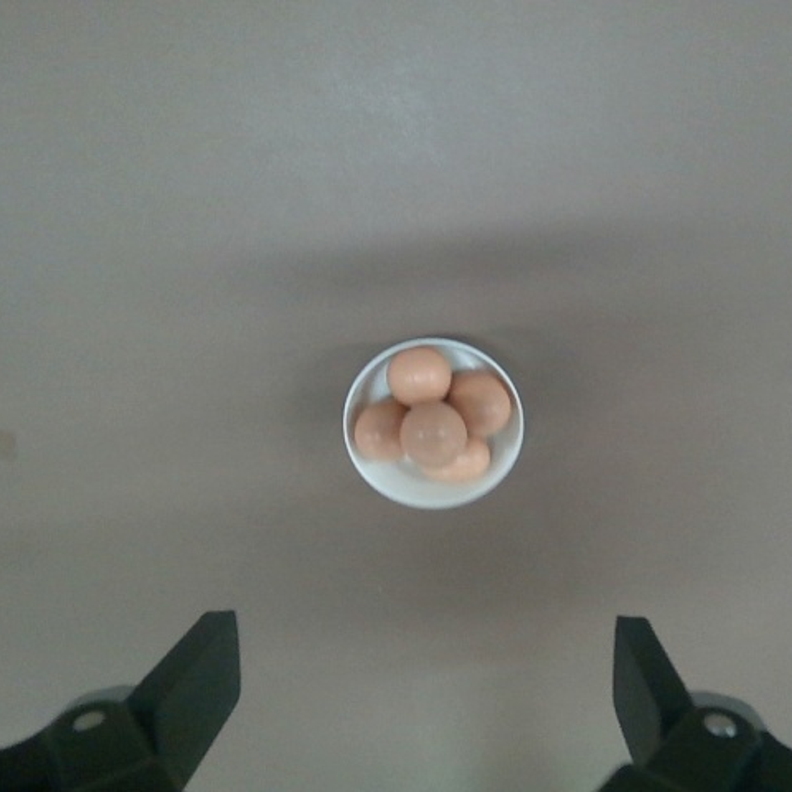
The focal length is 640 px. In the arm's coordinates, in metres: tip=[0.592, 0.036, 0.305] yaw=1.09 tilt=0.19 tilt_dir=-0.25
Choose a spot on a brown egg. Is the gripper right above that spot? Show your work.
Brown egg: pixel (421, 372)
Going straight down, the gripper lands at: (434, 374)
Offset right in the picture ~ -0.008 m
Offset up in the picture ~ 0.003 m
Picture right, in the arm's axes = (cos(yaw), sin(yaw)) = (cos(1.09), sin(1.09)) = (0.462, 0.887)
Picture up, in the arm's axes = (-sin(yaw), cos(yaw)) = (-0.887, 0.462)
Move = offset right * picture right + offset up * picture up = -0.008 * (0.462, 0.887) + 0.003 * (-0.887, 0.462) = (-0.006, -0.006) m
Goal = tip + move = (0.592, 0.036) + (-0.006, -0.006) = (0.586, 0.030) m
Distance to move = sqrt((-0.006)**2 + (-0.006)**2) = 0.008 m
Lined up (within 0.02 m)? 0.008 < 0.02, so yes
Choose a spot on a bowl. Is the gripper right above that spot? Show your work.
Bowl: pixel (398, 479)
Going straight down, the gripper lands at: (434, 374)
Offset right in the picture ~ -0.028 m
Offset up in the picture ~ -0.079 m
Picture right, in the arm's axes = (cos(yaw), sin(yaw)) = (cos(1.09), sin(1.09)) = (0.462, 0.887)
Picture up, in the arm's axes = (-sin(yaw), cos(yaw)) = (-0.887, 0.462)
Move = offset right * picture right + offset up * picture up = -0.028 * (0.462, 0.887) + (-0.079) * (-0.887, 0.462) = (0.057, -0.061) m
Goal = tip + move = (0.592, 0.036) + (0.057, -0.061) = (0.649, -0.025) m
Distance to move = sqrt(0.057**2 + (-0.061)**2) = 0.083 m
Lined up (within 0.02 m)? 0.083 >= 0.02, so no
